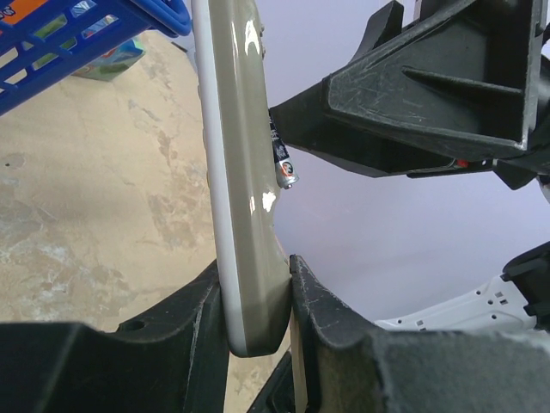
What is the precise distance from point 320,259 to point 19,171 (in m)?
0.62

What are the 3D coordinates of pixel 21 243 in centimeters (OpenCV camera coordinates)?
(-20.5, 2.7, 26.2)

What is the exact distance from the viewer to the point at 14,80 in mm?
213

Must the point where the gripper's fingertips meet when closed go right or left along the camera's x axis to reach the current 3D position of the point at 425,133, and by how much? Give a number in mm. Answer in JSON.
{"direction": "right", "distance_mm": 60}

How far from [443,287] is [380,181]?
0.876 ft

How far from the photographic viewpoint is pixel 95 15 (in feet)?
0.57

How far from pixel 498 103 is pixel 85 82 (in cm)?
46.7

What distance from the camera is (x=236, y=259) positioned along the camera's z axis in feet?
0.33

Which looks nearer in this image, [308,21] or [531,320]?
[531,320]

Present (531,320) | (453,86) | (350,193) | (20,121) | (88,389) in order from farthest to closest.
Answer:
(350,193) > (531,320) > (20,121) > (453,86) > (88,389)

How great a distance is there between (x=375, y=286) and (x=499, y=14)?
0.69m

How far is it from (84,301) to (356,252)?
1.957 ft

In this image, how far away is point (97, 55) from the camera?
0.662 ft

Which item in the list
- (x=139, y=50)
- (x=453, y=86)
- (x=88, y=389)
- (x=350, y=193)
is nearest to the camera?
(x=88, y=389)

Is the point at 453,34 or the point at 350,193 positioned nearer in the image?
the point at 453,34

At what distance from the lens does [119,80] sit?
504 millimetres

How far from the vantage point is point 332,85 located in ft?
0.36

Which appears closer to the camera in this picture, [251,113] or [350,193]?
[251,113]

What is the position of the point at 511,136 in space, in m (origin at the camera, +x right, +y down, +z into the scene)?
(0.089, -0.028, 0.128)

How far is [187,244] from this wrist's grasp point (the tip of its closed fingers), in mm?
333

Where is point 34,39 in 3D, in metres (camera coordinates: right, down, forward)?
(-0.128, -0.089, 0.173)

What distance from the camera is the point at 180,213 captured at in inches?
18.89

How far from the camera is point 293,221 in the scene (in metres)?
0.81

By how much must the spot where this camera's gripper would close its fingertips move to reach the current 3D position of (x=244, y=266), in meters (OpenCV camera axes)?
(-0.003, -0.007, -0.048)

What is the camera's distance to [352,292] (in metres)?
0.78

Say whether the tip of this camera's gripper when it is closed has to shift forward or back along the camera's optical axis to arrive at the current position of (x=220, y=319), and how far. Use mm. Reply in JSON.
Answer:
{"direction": "back", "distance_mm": 46}
